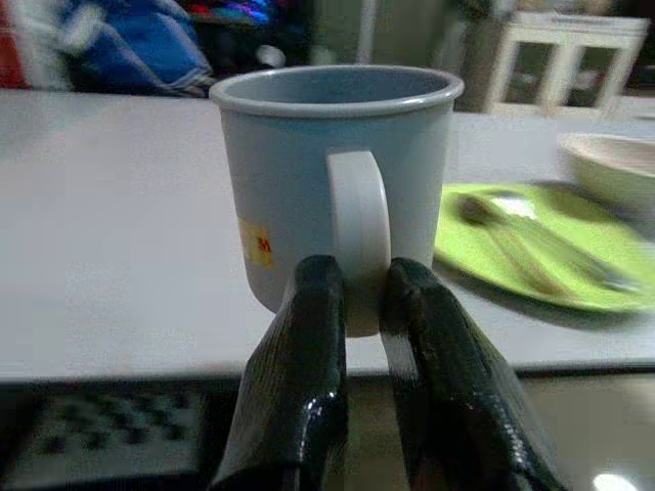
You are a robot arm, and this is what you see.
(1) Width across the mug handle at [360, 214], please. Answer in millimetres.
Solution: about 13 mm
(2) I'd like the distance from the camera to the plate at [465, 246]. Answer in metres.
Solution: about 0.363 m
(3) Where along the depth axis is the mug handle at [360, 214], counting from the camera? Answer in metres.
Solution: about 0.091 m
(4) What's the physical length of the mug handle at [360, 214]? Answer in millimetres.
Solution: about 45 mm
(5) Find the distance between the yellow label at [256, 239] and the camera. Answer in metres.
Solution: about 0.142 m
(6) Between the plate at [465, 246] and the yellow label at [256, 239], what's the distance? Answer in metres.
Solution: about 0.264 m
